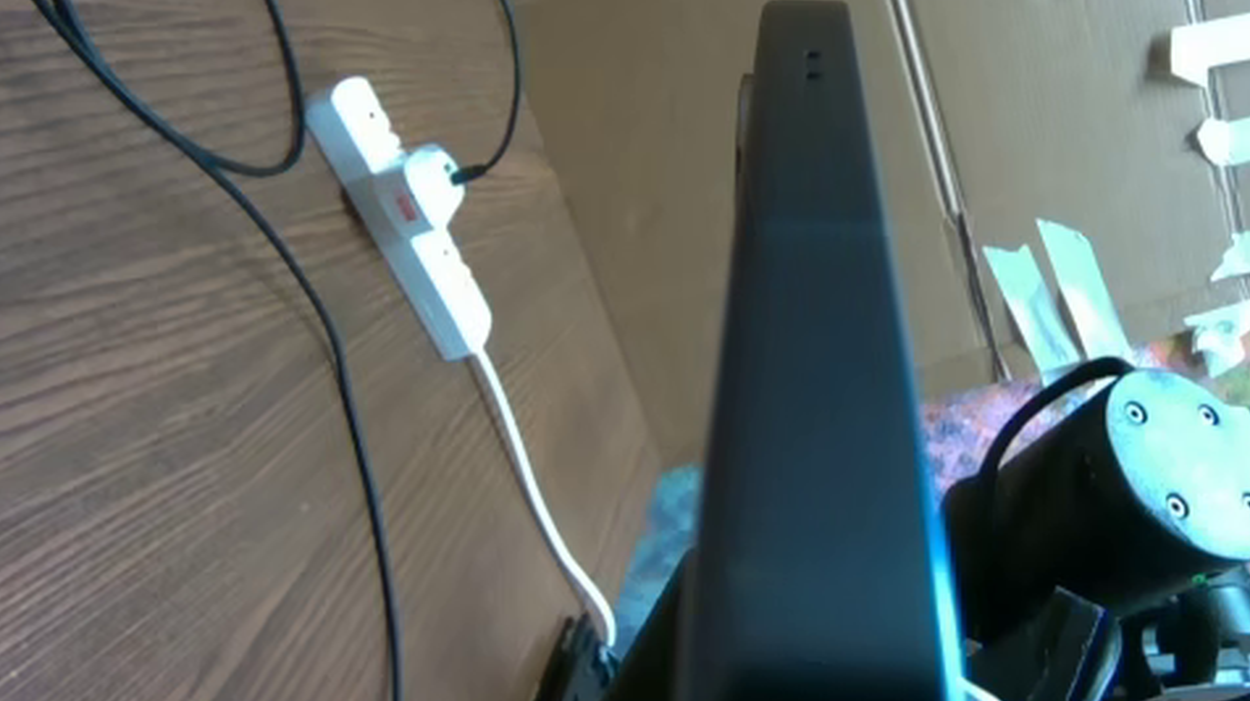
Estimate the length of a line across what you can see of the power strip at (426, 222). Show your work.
Physical size ≈ 19.9 cm
Edge pixels: (344, 80), (487, 328)
Size in pixels = √((487 − 344)² + (328 − 80)²) = 286 px
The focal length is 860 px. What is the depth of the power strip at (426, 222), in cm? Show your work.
Distance = focal length × physical size ÷ size in pixels = 860 × 19.9 ÷ 286 = 59.8 cm
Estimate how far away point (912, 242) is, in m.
1.020
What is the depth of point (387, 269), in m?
0.583
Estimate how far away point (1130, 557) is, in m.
0.229
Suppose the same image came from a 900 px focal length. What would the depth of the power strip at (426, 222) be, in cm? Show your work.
Distance = focal length × physical size ÷ size in pixels = 900 × 19.9 ÷ 286 = 62.6 cm
